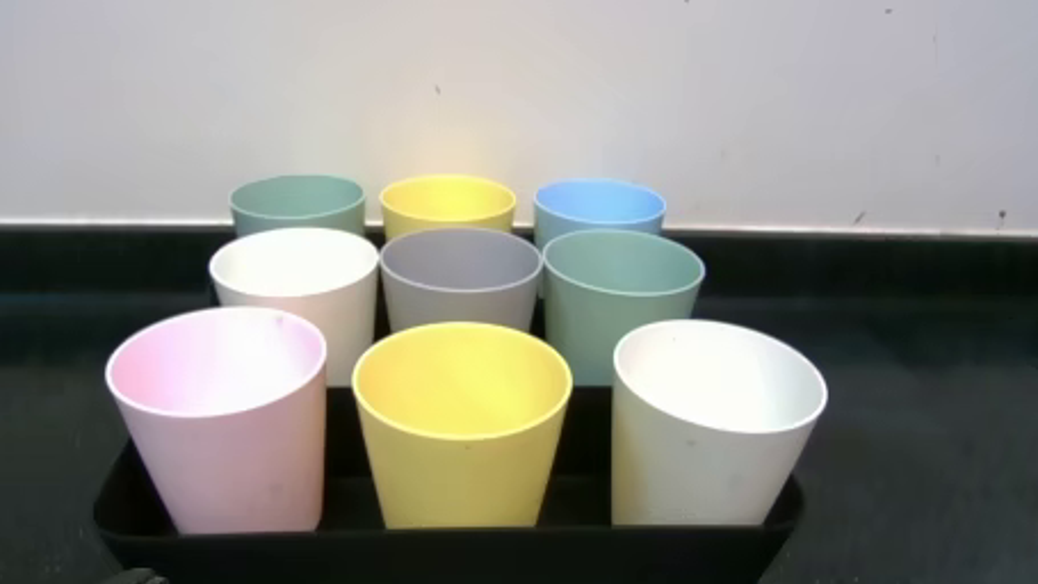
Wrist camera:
<question>Going sideways from the left border of the picture to the white cup @ (717, 388), would the path cross the yellow cup @ (464, 382)'s horizontal position?
A: yes B: no</question>
<answer>A</answer>
<question>Suppose the yellow cup @ (464, 382) stays put and the white cup @ (717, 388) is blown toward it. Would the white cup @ (717, 388) drift to the right in the photo?
A: yes B: no</question>
<answer>B</answer>
